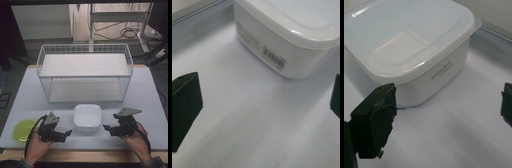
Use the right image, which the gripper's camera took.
pixel 355,67 distance to camera (inches): 8.6
pixel 410,88 depth from viewpoint (inches): 5.5
pixel 474,85 distance to camera (inches): 6.9
foreground pick, pixel 352,47 vs pixel 478,41: pixel 352,47
pixel 352,47 to pixel 431,74 straight line (inches): 2.9
pixel 381,113 observed depth (inches): 2.9
